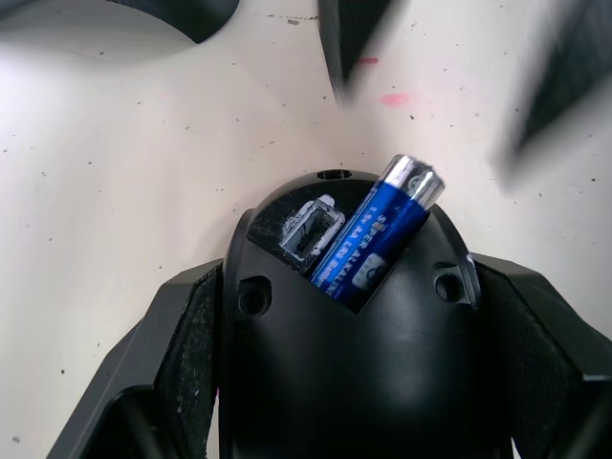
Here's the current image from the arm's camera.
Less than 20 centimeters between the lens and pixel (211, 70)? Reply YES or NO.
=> YES
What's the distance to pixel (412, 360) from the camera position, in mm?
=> About 73 millimeters.
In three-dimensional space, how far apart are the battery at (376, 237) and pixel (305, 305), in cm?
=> It's about 2.0 centimeters.
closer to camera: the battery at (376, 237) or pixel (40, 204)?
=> The battery at (376, 237) is nearer.
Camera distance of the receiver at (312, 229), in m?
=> The receiver at (312, 229) sits about 0.083 meters away.
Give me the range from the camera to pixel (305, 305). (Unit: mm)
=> Close to 76 millimeters.
